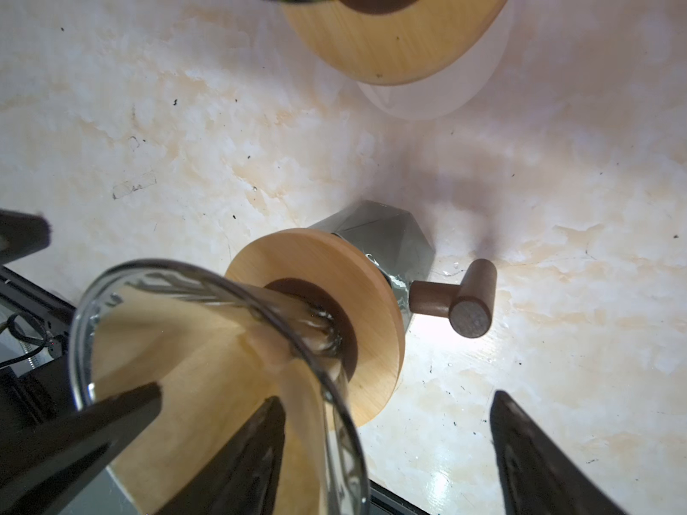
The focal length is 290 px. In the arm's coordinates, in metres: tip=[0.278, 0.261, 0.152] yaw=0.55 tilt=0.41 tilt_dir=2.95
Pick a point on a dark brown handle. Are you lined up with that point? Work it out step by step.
Dark brown handle: at (464, 301)
Spot straight below the gripper: (382, 409)
Gap right in the picture ≈ 0.023 m
Gap up in the picture ≈ 0.019 m
Picture right, in the arm's axes = (cos(yaw), sin(yaw)) = (cos(0.55), sin(0.55)) = (0.853, 0.523)
Picture up, in the arm's axes = (-sin(yaw), cos(yaw)) = (-0.523, 0.853)
Move = gap right · picture right + gap up · picture up = 0.023 · (0.853, 0.523) + 0.019 · (-0.523, 0.853) = (0.010, 0.028) m
New position = tip + move = (0.278, 0.261) + (0.010, 0.028) = (0.288, 0.289) m
Length of the move = √(0.010² + 0.028²) = 0.030 m
Lined up (within 0.02 m)? 0.030 ≥ 0.02, so no
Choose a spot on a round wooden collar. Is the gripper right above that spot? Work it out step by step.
Round wooden collar: at (390, 49)
Spot straight below the gripper: (382, 409)
Gap right in the picture ≈ -0.009 m, after correcting for the viewing angle (in raw pixels, the point is right of the landing spot)
Gap up in the picture ≈ 0.114 m
Picture right, in the arm's axes = (cos(yaw), sin(yaw)) = (cos(0.55), sin(0.55)) = (0.853, 0.523)
Picture up, in the arm's axes = (-sin(yaw), cos(yaw)) = (-0.523, 0.853)
Move = gap right · picture right + gap up · picture up = -0.009 · (0.853, 0.523) + 0.114 · (-0.523, 0.853) = (-0.067, 0.093) m
New position = tip + move = (0.278, 0.261) + (-0.067, 0.093) = (0.211, 0.354) m
Length of the move = √((-0.067)² + 0.093²) = 0.115 m
Lined up (within 0.02 m)? 0.115 ≥ 0.02, so no
